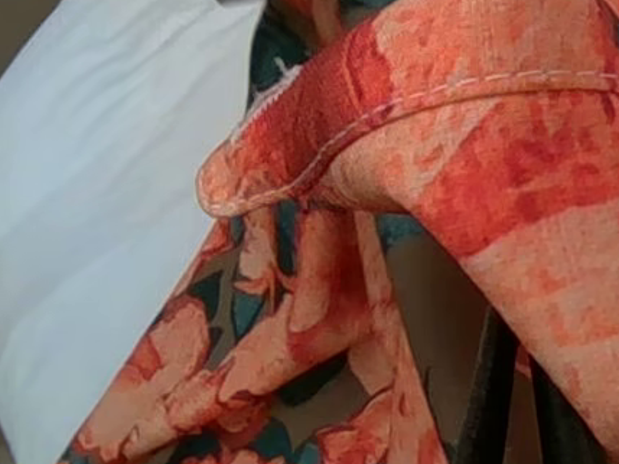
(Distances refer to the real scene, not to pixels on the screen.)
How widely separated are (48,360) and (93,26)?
276mm

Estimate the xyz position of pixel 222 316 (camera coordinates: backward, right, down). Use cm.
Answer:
(-49.1, -4.1, 4.4)

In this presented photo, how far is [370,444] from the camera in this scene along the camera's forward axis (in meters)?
0.415

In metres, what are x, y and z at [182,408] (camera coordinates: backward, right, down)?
(-0.495, -0.062, 0.091)

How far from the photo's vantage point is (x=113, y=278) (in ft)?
1.970

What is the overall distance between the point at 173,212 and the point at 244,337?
139mm

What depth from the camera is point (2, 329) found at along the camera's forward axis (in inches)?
27.09

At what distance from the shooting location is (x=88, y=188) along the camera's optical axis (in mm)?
667

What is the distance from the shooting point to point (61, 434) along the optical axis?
1.930 feet

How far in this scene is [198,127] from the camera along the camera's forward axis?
1.996 ft

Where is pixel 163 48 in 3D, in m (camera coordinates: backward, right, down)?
(-0.679, -0.094, -0.124)

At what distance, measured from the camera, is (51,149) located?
0.727m

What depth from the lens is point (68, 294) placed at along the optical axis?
63.0 cm

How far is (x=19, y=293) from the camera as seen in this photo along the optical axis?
68.3 centimetres

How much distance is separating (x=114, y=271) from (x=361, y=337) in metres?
0.216
